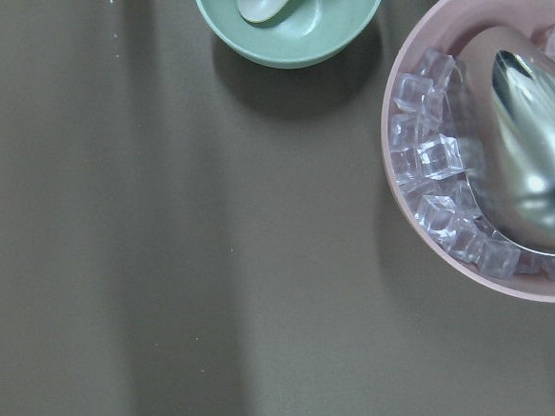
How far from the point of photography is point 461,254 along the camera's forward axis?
0.277m

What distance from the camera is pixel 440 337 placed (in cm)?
33.9

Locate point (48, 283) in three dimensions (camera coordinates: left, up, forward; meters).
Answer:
(0.182, -0.060, 0.350)

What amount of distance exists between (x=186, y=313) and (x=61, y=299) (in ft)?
0.329

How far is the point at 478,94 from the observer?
291 mm

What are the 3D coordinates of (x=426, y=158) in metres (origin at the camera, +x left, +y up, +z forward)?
(-0.100, 0.033, 0.295)

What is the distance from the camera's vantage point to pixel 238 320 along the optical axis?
0.344 meters

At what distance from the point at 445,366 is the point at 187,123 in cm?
27.9

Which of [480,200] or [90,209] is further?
[90,209]

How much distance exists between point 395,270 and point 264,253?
0.340 feet

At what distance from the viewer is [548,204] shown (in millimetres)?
253

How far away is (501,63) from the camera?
0.284 metres

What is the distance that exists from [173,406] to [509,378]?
0.853 ft

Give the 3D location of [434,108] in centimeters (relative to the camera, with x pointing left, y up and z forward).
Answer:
(-10.7, 6.8, 30.0)

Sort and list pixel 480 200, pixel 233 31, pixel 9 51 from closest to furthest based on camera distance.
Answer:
pixel 480 200 < pixel 233 31 < pixel 9 51

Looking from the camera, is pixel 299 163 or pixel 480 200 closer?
pixel 480 200

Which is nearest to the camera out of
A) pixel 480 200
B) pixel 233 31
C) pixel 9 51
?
pixel 480 200

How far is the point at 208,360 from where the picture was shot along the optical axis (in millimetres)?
343

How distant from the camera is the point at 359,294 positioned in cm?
34.3

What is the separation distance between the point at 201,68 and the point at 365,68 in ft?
0.435

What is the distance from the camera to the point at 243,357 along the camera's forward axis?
0.342m

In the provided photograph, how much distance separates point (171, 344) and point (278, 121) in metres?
0.195
